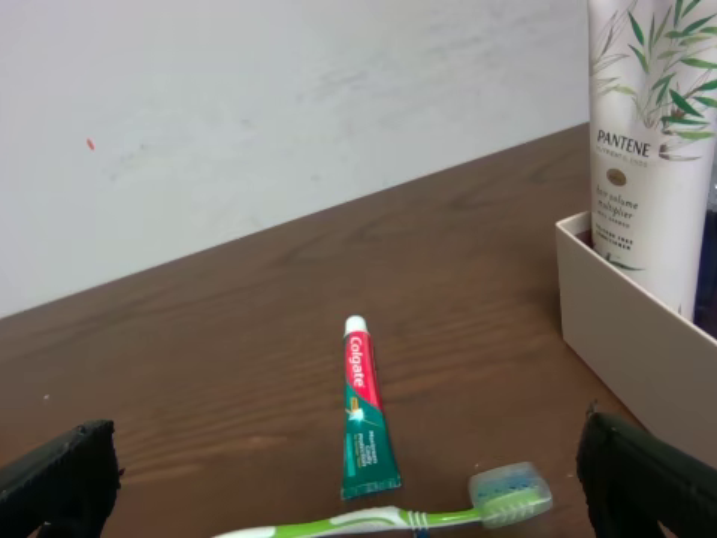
Prompt: Estimate depth: the spot at pixel (238, 472). In inches, please.
Response: 12.2

Prompt: If I'm looking through this camera, how far away is the spot at pixel (617, 407) (inches)?
Response: 11.0

Prompt: How far back is the spot at pixel (354, 405) relative to the spot at pixel (663, 198), as seen by the camera (inches)?
Response: 3.4

Prompt: What's the z-distance of the spot at pixel (129, 317) from the camera (inches)?
Response: 20.8

Prompt: Guess how far the spot at pixel (430, 444) is from the lens. In inches, please.
Response: 11.5

Prompt: How far does the spot at pixel (638, 449) lie from the point of view of this shot (inches)?
Response: 3.1

Prompt: The spot at pixel (430, 444) is how far from the spot at pixel (617, 407) (inches)?
Response: 4.3

